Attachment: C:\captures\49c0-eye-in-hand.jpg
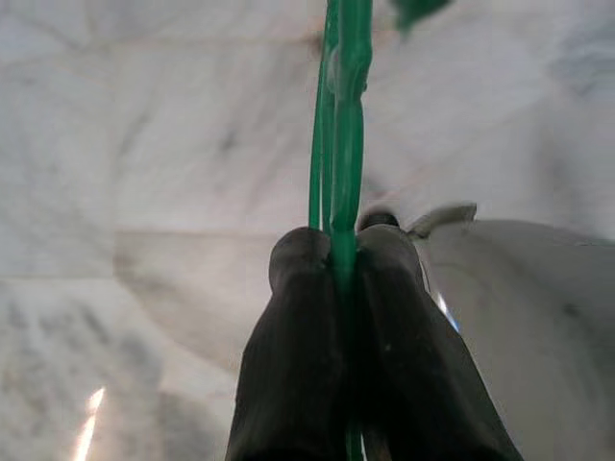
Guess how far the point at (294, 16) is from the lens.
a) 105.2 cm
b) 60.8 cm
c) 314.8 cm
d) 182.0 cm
b)
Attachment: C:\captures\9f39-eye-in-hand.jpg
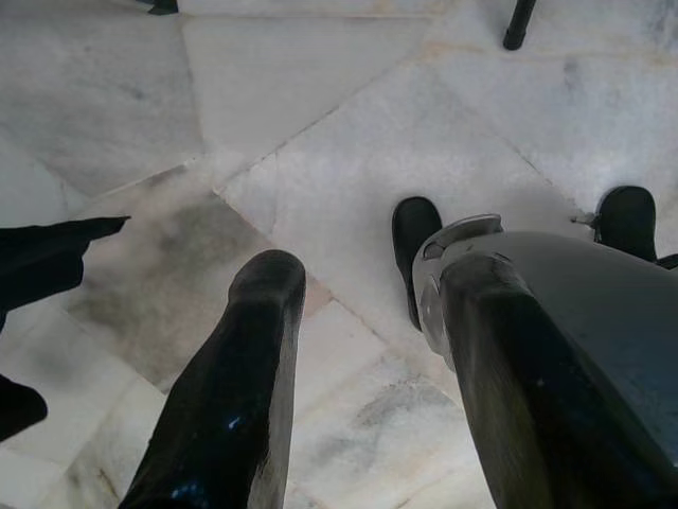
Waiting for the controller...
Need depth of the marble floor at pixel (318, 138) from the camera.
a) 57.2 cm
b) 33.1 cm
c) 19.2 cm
a)
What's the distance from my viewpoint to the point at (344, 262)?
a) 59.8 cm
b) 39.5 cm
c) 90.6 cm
a)
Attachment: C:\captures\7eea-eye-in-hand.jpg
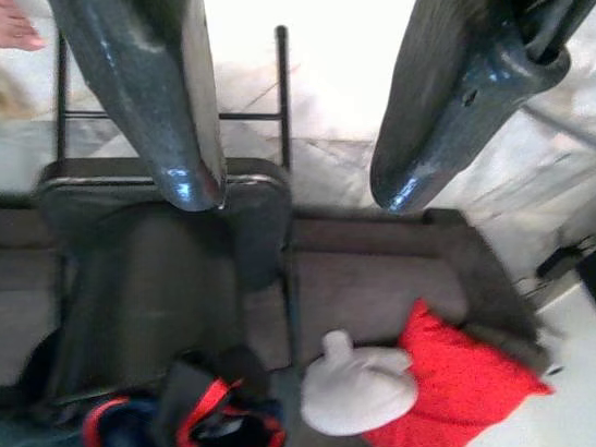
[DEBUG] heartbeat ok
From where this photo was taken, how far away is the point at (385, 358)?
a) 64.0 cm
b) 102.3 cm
b)
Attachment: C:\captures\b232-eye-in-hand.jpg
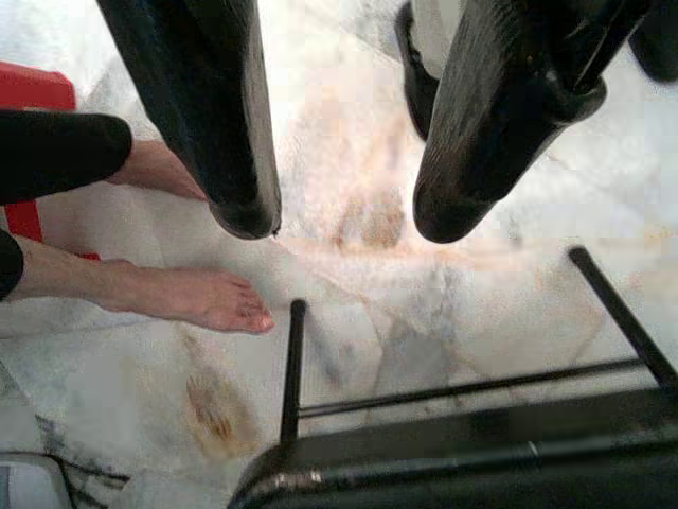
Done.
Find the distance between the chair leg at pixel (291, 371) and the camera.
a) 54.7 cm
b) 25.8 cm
a)
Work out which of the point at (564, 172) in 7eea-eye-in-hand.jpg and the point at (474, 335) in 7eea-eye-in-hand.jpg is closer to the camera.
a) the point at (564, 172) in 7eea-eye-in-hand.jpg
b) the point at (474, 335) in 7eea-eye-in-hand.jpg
b)
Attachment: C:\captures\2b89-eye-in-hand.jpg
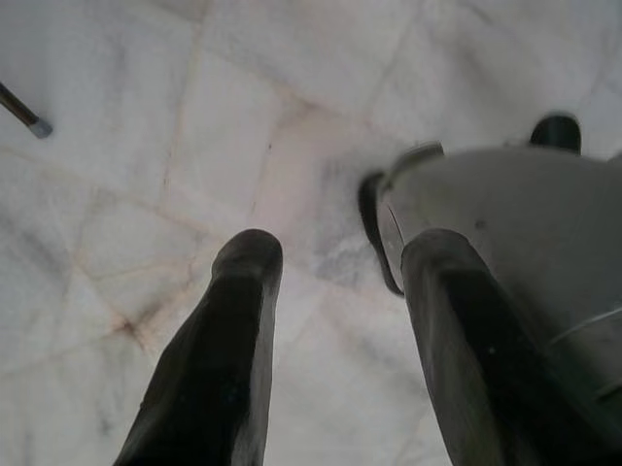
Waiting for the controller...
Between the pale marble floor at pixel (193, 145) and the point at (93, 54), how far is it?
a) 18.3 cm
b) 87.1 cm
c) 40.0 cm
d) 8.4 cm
a)
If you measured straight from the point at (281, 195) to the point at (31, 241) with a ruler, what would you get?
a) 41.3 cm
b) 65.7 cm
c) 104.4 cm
a)
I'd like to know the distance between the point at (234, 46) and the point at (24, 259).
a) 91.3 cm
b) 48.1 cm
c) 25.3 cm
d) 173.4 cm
b)
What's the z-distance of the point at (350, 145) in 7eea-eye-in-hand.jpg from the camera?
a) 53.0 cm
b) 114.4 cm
b)
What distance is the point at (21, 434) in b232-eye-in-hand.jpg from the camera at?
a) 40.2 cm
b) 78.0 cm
b)
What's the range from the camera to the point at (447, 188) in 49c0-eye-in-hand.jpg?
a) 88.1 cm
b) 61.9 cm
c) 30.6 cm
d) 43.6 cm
b)
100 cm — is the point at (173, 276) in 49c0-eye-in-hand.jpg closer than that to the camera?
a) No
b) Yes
b)
